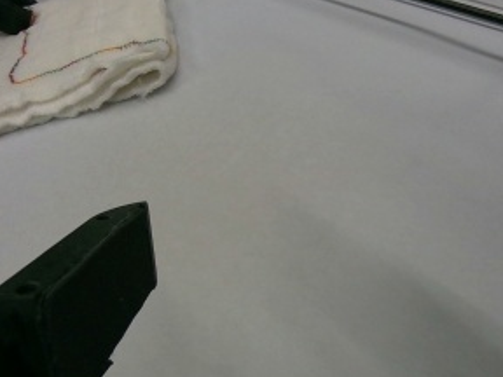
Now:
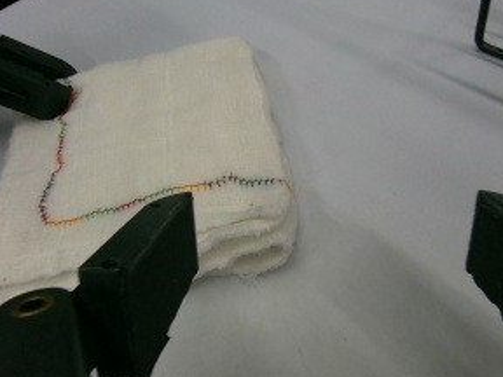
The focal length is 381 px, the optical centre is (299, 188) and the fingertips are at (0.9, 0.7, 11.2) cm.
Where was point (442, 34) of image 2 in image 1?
out of view
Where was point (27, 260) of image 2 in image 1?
[0, 101]
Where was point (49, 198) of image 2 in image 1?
[16, 70]
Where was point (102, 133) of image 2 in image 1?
[52, 32]
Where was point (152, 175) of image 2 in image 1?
[84, 48]
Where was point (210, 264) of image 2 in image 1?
[115, 84]
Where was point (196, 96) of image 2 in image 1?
[117, 6]
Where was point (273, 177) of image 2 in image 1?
[159, 37]
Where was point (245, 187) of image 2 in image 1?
[141, 46]
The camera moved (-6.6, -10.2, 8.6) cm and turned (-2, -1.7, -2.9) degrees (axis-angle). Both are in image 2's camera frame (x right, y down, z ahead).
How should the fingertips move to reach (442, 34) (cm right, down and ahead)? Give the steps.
Match in image 1: out of view, so can't triangulate
Depth by eye ≈ 20.1 cm
Right of the camera = (x - centre x) × depth / focal length = (442 - 299) × 20.1 / 381 = 7.5 cm
Down from the camera = (y - centre y) × depth / focal length = (34 - 188) × 20.1 / 381 = -8.1 cm
From the fingertips = (right, down, depth) - fingertips = (7.5, -8.1, 20.1) - (0.9, 0.7, 11.2) = (6.6, -8.8, 8.9) cm
If I closed now, would that point be between the fingertips? no
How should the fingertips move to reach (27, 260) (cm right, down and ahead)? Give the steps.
Match in image 1: (0, 101)
Lens distortion: small
With the camera's turn undone = (0, 101) rotated by (2, 1.7, 2.9) degrees = (20, 74)
Parallax in y = 74 - 260 = -186 px
Pixels from centre = 74 - 188 = -114 px
Depth = (focal length × move down - pixels from centre × move ahead) / parallax = (381 × (-10.2) - (-114) × 8.6) / (-186) = (-3886.2 - (-980.4)) / (-186) = -2905.8 / (-186) = 15.6 cm
Right of the camera ≈ -11.3 cm
Down from the camera ≈ 3.0 cm
From the fingertips = (right, down, depth) - fingertips = (-11.3, 3.0, 15.6) - (0.9, 0.7, 11.2) = (-12.2, 2.3, 4.4) cm
If I closed now, would that point be between the fingertips? no
